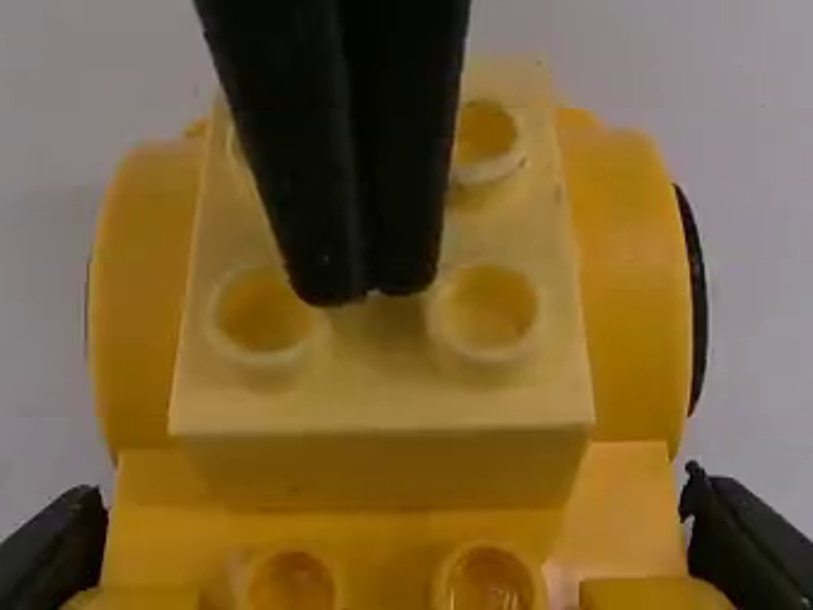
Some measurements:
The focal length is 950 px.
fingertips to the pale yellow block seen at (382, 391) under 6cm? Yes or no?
yes

